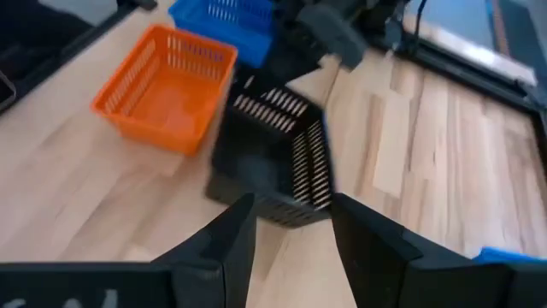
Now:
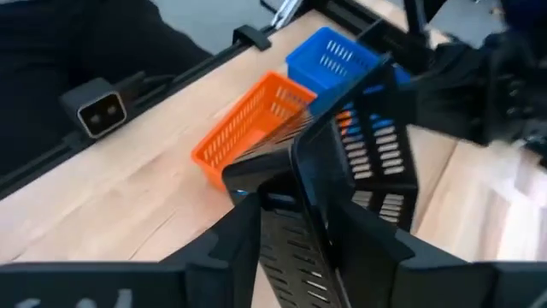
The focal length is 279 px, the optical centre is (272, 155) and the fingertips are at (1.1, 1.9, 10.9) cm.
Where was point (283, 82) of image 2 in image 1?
[172, 33]
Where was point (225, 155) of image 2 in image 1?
[134, 106]
